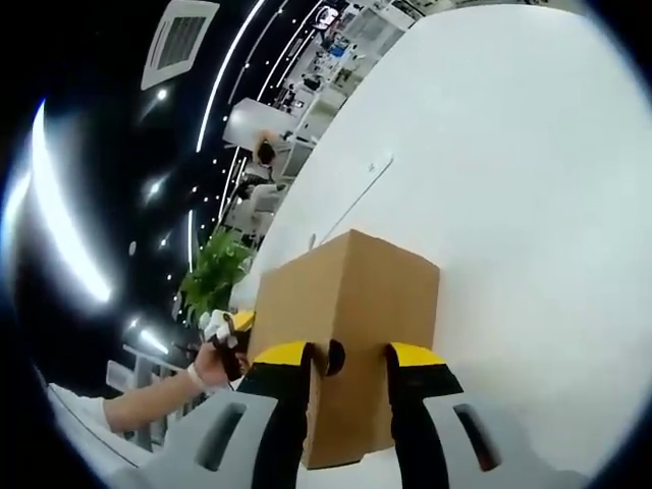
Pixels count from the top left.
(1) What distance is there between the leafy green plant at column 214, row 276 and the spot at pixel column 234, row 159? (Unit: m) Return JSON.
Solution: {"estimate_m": 5.360}
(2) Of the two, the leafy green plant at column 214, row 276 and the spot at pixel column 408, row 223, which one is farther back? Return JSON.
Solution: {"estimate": "leafy green plant at column 214, row 276"}
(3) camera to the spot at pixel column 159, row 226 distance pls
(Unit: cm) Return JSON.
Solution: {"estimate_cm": 317.0}
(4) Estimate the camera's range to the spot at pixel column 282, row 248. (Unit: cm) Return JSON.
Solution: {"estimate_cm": 75.0}
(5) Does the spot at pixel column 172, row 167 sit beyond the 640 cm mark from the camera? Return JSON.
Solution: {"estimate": false}
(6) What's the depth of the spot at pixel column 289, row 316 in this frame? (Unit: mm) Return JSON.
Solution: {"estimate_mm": 154}
